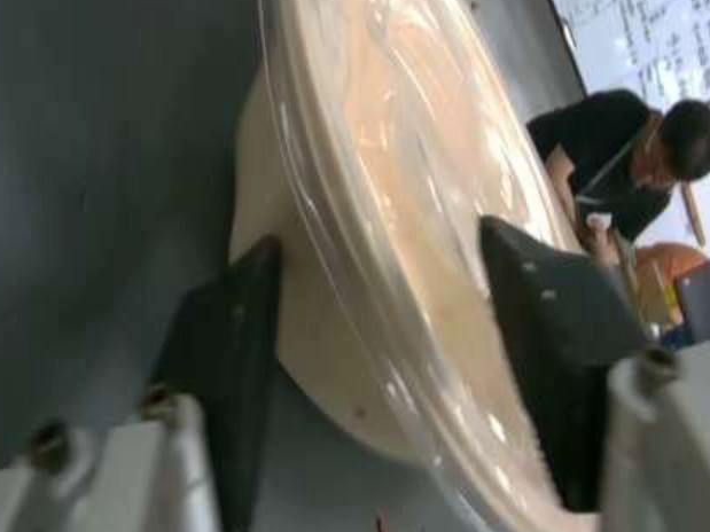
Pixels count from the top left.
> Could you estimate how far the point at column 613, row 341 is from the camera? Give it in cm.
8.8
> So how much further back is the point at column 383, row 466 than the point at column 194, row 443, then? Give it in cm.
13.2
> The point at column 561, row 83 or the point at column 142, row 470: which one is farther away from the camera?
point at column 561, row 83
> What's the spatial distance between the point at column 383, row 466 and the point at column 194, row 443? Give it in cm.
14.0
